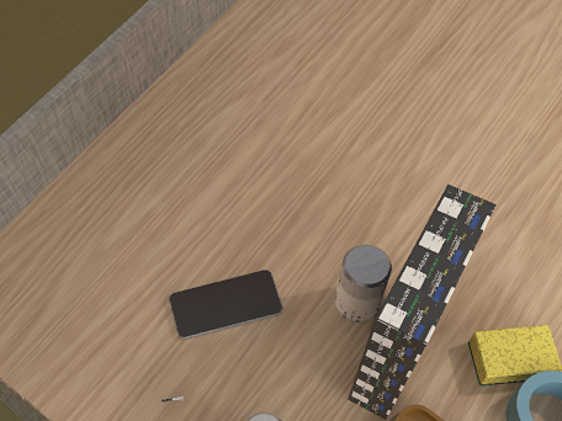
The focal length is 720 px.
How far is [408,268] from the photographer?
783 millimetres

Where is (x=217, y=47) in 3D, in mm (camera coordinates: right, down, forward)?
(-118, -299, 1341)

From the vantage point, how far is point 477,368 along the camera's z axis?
100.5 centimetres

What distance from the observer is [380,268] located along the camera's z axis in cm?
96.2

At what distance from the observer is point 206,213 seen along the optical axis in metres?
1.148

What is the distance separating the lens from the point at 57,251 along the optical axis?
1.105m

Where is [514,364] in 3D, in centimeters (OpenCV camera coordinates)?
(31.5, 21.0, 98.3)

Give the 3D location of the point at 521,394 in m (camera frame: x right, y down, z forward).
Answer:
(0.315, 0.242, 0.950)

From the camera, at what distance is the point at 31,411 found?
1.528 m

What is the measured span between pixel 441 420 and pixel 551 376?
15.5cm

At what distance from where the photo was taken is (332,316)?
1056mm

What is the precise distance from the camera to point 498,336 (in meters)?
1.004

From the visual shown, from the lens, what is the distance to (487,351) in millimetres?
992
